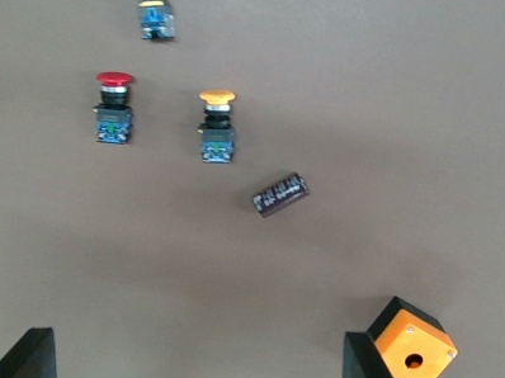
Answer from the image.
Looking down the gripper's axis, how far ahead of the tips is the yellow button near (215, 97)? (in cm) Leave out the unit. 39.0
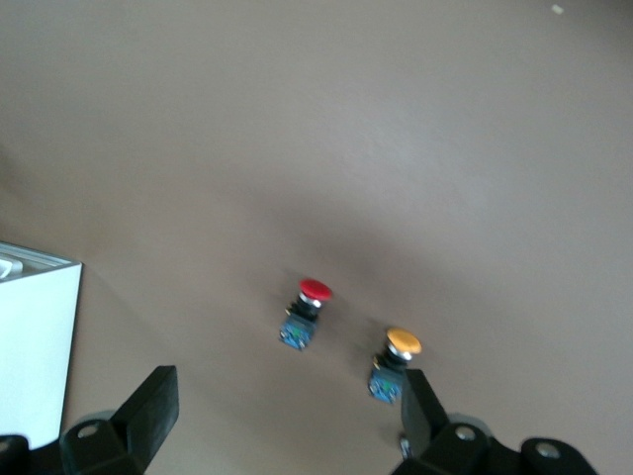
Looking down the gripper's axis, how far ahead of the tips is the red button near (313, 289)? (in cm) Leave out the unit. 27.7
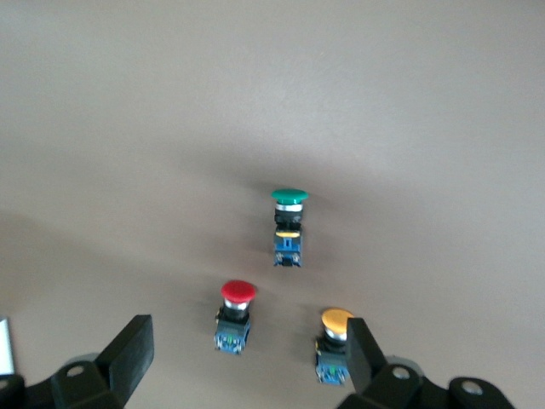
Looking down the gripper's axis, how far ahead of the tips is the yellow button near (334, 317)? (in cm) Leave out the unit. 19.6
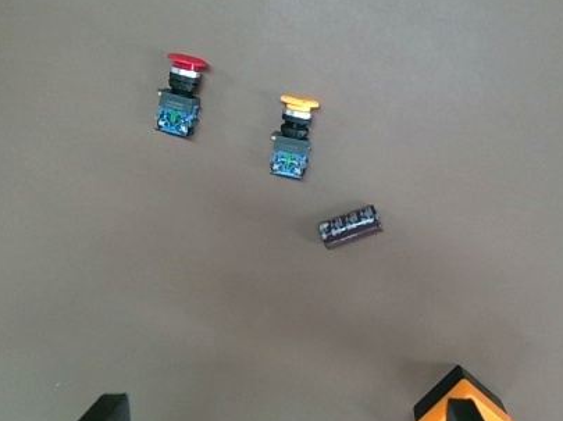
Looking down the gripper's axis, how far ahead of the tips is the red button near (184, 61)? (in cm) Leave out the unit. 37.6
